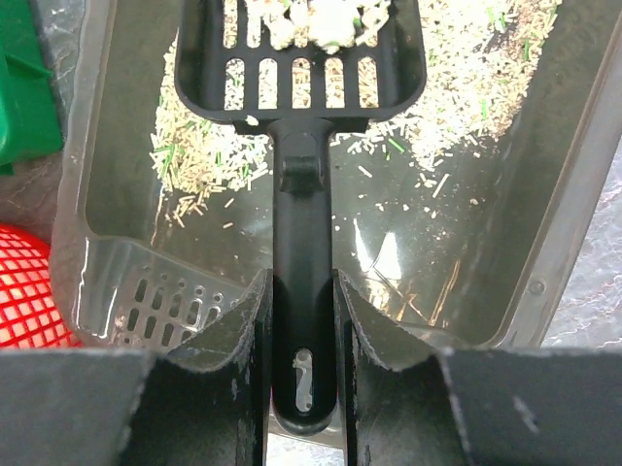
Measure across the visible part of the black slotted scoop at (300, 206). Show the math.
Actual size ≈ 14.5 cm
Opposite edges: (300, 48), (300, 434)
Apparent size = 434 - 48 = 386 px
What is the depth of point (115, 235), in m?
0.218
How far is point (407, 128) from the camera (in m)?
0.243
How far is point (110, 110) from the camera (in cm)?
19.3
